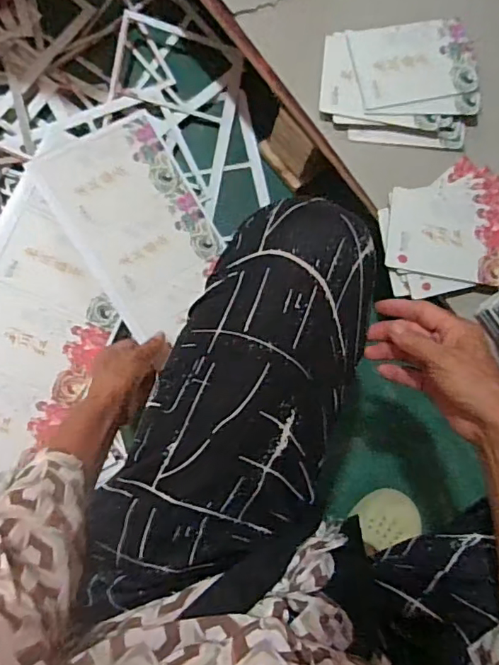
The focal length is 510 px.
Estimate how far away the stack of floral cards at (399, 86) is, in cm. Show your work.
Endpoints: (318, 95), (481, 95)
True span ≈ 17.9 cm
Span in the image = 481 - 318 = 163 px
Distance from the camera = focal length × true span / span in the image = 510 × 17.9 / 163 = 56.0 cm
